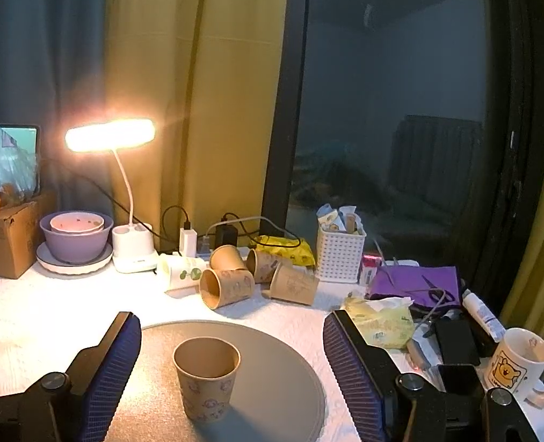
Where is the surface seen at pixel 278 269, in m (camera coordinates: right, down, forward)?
(0.014, 0.090, 0.610)

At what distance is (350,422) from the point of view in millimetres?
347

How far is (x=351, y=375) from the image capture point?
0.299ft

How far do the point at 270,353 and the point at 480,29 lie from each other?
1.228 meters

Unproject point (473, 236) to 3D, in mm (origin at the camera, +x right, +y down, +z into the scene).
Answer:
(774, 54, 1092)

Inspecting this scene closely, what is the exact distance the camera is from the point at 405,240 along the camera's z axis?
101.0 centimetres

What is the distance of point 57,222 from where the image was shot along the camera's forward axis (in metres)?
0.602

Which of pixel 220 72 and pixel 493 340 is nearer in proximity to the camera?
pixel 493 340

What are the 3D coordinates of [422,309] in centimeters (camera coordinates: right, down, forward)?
(30.0, 16.9, 58.7)

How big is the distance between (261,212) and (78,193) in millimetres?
441

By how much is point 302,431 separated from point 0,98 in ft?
2.905

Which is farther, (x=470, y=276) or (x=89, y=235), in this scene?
(x=470, y=276)

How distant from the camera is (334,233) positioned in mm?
699

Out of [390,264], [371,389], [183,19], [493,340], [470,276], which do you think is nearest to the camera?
[371,389]

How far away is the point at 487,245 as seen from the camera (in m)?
1.016

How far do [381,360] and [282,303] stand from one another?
0.544 meters

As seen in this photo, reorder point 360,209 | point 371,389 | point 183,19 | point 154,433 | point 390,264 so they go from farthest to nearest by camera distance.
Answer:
point 360,209, point 390,264, point 183,19, point 154,433, point 371,389

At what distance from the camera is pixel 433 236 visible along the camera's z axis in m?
1.050

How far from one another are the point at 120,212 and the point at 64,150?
209 mm

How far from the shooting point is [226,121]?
66.1cm

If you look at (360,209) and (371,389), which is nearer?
(371,389)

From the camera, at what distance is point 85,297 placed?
1.698 ft

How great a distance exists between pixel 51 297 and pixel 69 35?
0.566 m
